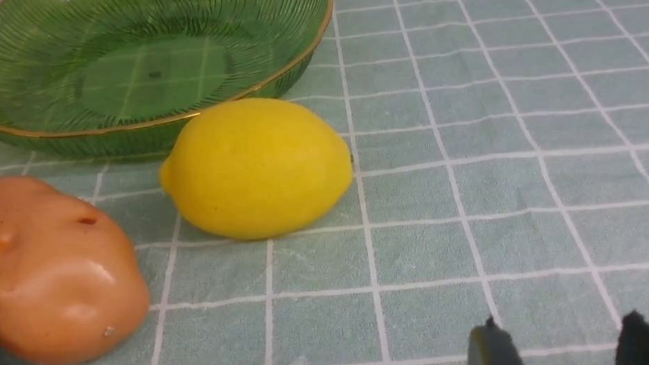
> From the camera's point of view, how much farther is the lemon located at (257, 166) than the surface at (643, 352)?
17 centimeters
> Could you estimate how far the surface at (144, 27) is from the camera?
50 centimeters
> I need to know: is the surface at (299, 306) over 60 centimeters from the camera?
Nope
